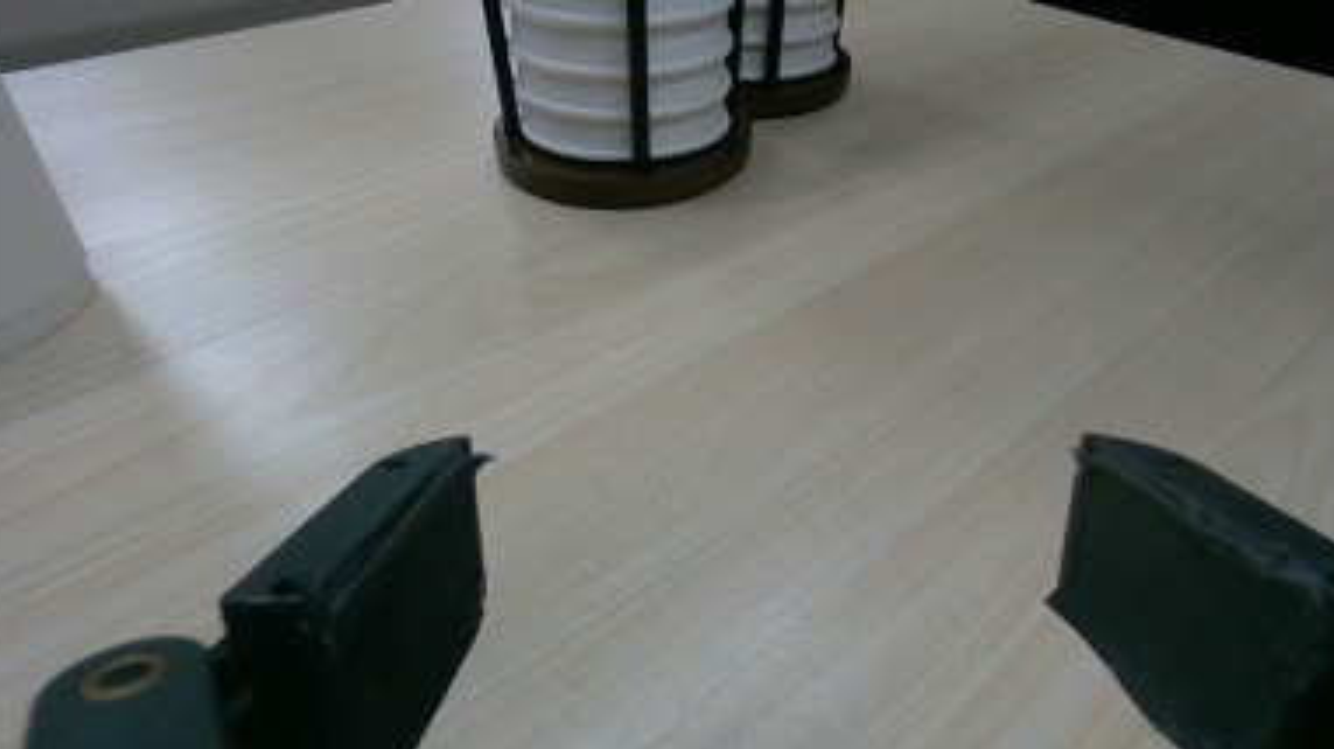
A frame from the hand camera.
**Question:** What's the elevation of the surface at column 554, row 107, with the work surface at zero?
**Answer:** roughly 33 mm

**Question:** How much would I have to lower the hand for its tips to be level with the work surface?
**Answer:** roughly 58 mm

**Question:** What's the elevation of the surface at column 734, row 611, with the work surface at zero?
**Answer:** roughly 0 mm

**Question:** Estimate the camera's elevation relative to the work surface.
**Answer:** roughly 142 mm

